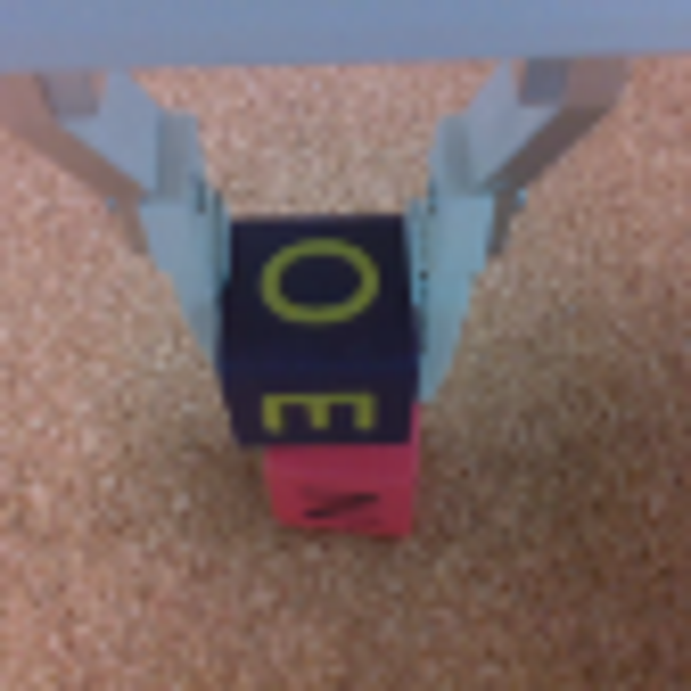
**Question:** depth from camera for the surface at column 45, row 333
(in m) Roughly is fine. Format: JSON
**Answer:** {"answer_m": 0.25}

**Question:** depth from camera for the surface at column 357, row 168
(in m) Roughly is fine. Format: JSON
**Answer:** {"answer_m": 0.29}

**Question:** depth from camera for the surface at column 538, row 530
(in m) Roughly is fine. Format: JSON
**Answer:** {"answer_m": 0.22}

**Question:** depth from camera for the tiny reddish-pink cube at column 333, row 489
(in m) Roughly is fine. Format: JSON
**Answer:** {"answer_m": 0.20}

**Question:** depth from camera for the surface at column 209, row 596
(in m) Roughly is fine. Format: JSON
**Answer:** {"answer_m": 0.21}

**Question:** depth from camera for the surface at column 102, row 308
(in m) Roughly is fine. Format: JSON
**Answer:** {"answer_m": 0.26}

